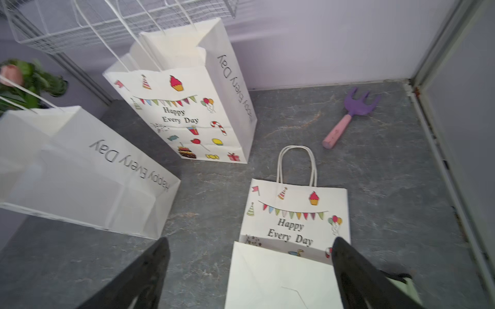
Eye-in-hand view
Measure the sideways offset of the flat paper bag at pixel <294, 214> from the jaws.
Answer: right: 9.6 centimeters
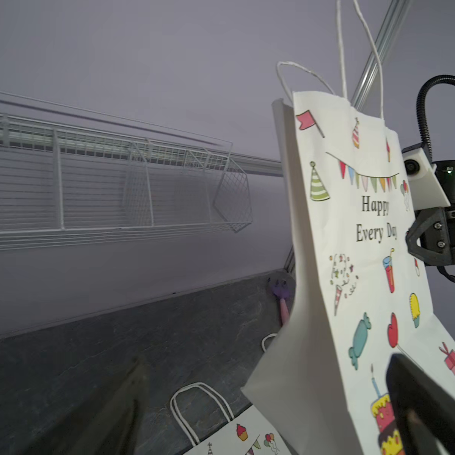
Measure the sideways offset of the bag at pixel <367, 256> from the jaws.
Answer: right: 8.3 centimeters
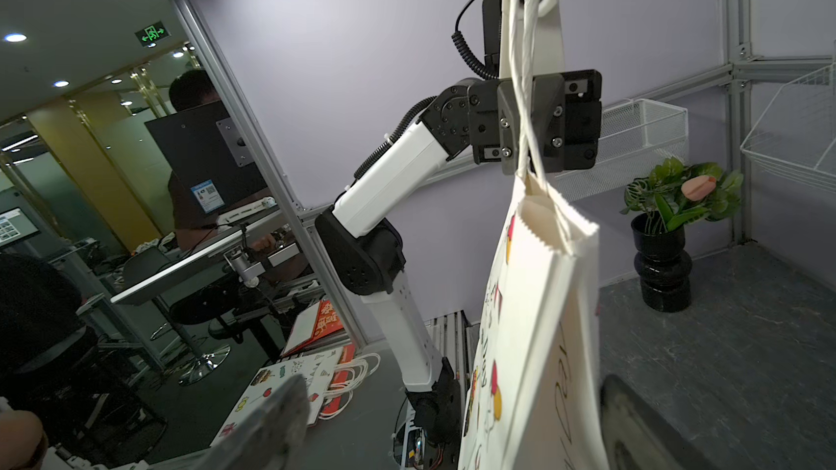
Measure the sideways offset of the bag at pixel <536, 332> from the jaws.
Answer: right: 1.9 centimeters
